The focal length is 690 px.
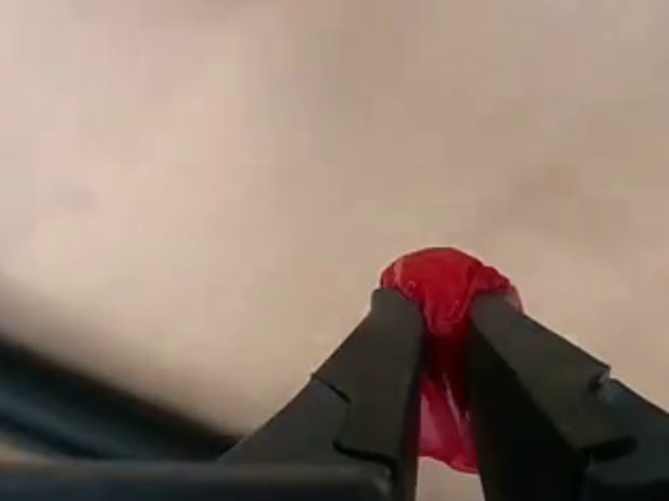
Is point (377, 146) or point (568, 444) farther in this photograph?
point (377, 146)

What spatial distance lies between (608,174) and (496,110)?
0.133ft

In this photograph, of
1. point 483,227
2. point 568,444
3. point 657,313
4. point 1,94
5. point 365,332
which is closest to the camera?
point 568,444

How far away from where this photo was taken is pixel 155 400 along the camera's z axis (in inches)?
8.94

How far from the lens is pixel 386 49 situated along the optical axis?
0.17 meters

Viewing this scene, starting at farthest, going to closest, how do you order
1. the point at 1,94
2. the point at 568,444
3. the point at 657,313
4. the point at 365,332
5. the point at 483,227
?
the point at 657,313
the point at 483,227
the point at 1,94
the point at 365,332
the point at 568,444

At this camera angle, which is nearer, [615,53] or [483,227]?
[615,53]

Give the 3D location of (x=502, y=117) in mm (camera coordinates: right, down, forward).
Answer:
(44, -35, 177)

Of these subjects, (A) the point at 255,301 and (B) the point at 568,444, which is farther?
(A) the point at 255,301

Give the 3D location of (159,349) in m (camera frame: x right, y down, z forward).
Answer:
(-0.053, 0.030, 0.216)

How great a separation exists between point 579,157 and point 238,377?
125 mm

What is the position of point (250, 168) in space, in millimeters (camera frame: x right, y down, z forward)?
(-22, -22, 182)

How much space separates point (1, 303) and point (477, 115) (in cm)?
14.4

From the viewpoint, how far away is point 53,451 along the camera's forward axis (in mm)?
213

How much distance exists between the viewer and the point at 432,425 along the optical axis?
99 mm

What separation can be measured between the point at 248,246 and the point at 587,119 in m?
0.10

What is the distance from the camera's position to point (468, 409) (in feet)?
0.32

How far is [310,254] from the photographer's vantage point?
19.9cm

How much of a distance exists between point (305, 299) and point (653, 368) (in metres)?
0.13

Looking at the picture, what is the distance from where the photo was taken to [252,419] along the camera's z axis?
0.774 feet

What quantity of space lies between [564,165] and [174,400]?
0.14 metres

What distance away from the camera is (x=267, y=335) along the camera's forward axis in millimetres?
215

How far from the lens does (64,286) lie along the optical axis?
0.20 m
